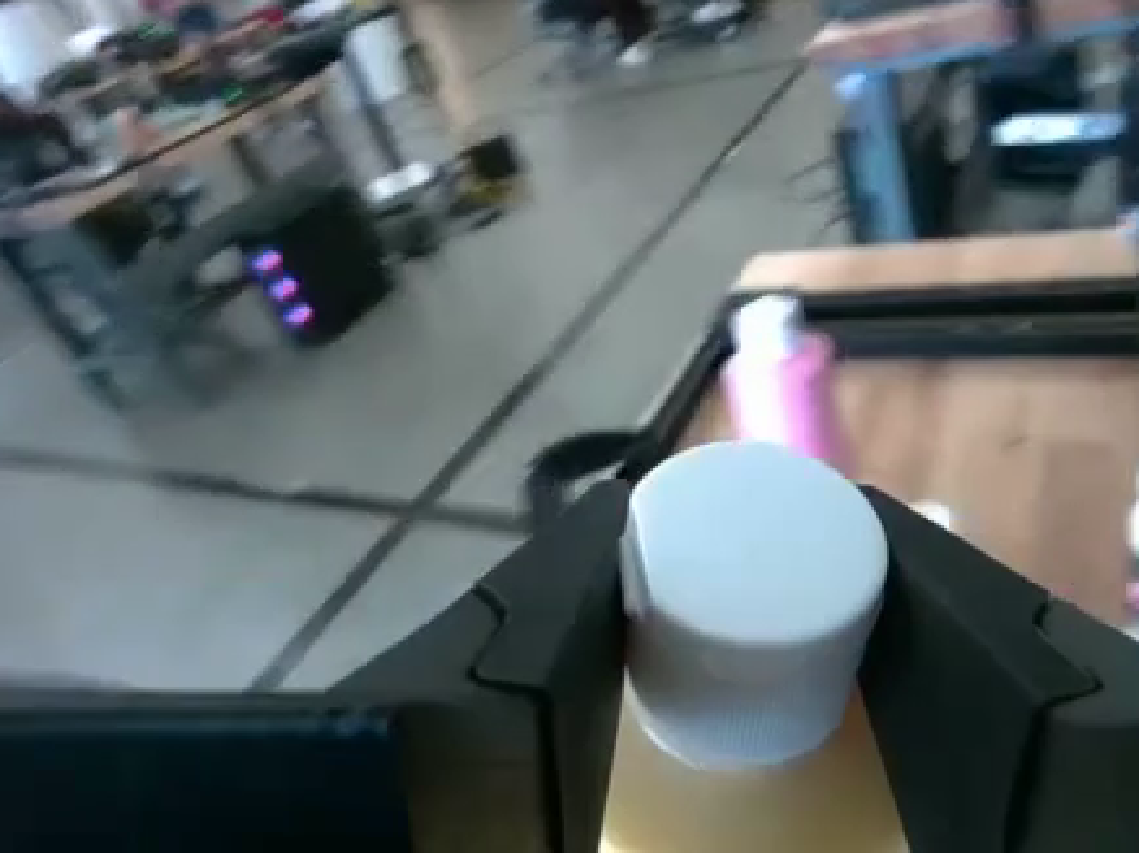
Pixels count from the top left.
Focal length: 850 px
A vertical line starts at the photo's centre and slides sideways. To cross the white cap located at (752, 542) before reaching a side edge, which way should it slide, left or right?
right
Someone ordered these by distance from the lens, farthest first: the white cap located at (752, 542), then the tall pink squeeze bottle located at (776, 375). Is that correct or wrong?
wrong
Trimming the picture strip by strip from its top, does the white cap located at (752, 542) survive longer than the tall pink squeeze bottle located at (776, 375)?
yes
When adding a border on one side to centre the tall pink squeeze bottle located at (776, 375), which side gets the border, right or left?
right
